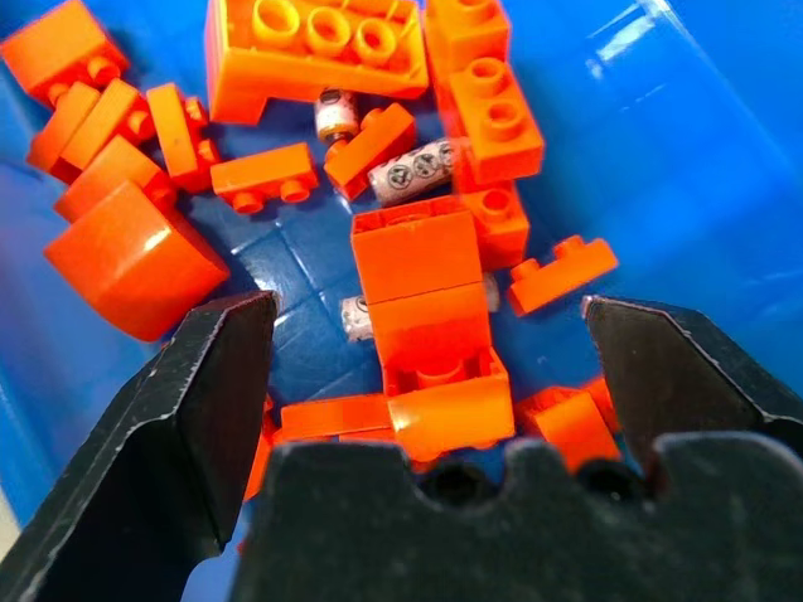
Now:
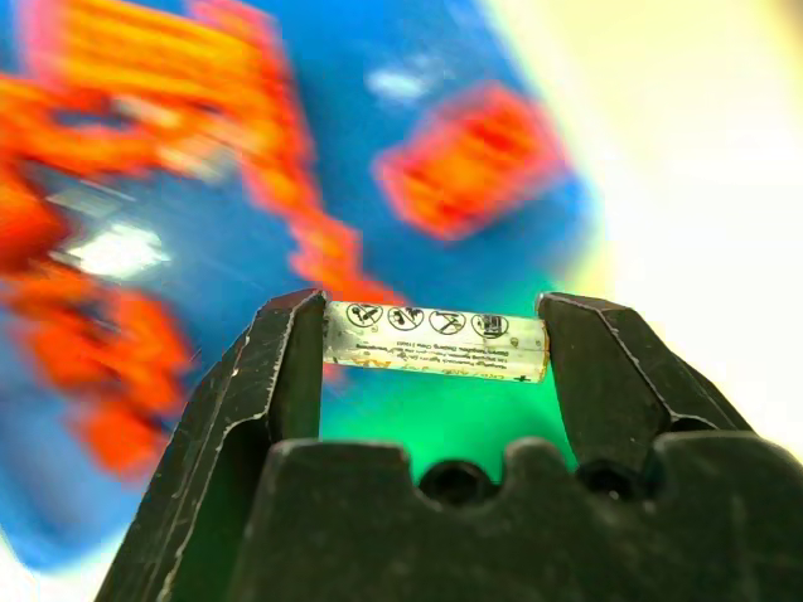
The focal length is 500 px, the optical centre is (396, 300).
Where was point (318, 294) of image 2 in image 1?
on the gripper
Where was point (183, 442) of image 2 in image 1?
on the gripper
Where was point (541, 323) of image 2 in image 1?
on the gripper
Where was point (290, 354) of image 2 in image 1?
on the gripper
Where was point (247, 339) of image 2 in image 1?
on the gripper
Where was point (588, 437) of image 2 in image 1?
on the gripper
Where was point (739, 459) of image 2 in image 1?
on the gripper
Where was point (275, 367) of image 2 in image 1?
on the gripper
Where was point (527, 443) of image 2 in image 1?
on the gripper
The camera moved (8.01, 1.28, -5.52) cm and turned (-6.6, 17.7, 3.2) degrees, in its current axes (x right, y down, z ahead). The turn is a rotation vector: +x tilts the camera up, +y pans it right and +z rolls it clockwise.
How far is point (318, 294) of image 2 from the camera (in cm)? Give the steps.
Same point in image 1: it moves with the camera, so can't triangulate
Depth by eye ≈ 9.9 cm
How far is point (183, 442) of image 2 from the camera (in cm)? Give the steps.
Same point in image 1: it moves with the camera, so can't triangulate
Depth by eye ≈ 6.1 cm
